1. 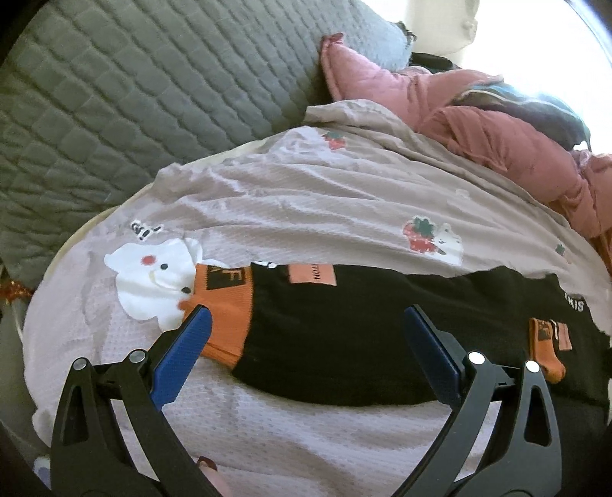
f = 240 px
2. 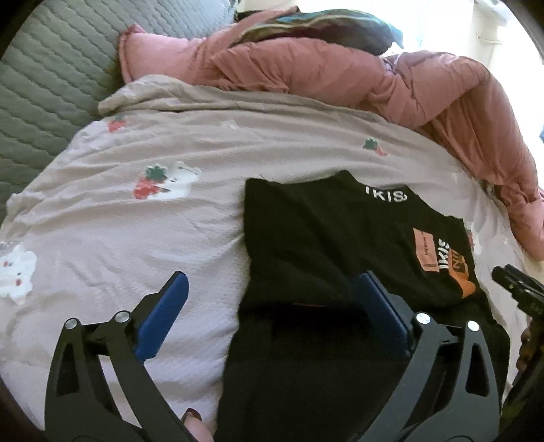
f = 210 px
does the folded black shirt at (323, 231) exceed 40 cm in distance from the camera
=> No
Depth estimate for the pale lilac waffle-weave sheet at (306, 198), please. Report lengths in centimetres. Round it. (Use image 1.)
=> About 28 cm from the camera.
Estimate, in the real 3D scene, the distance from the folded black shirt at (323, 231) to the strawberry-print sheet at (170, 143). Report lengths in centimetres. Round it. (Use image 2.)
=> Looks like 28 cm.
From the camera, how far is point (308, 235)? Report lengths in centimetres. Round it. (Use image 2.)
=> 21 cm.
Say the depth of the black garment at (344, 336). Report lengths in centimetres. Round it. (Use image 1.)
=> The depth is 16 cm.
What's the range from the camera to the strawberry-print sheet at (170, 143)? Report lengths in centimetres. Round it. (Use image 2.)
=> 31 cm or so.
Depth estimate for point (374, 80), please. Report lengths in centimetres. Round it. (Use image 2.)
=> Roughly 40 cm.
